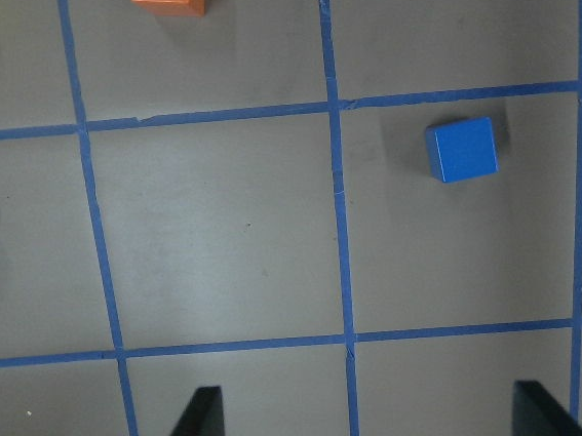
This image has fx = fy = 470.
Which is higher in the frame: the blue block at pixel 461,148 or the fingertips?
the blue block at pixel 461,148

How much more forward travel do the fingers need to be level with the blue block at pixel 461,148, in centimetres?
26.6

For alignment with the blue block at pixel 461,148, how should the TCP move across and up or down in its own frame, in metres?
0.102 to the right; 0.099 up

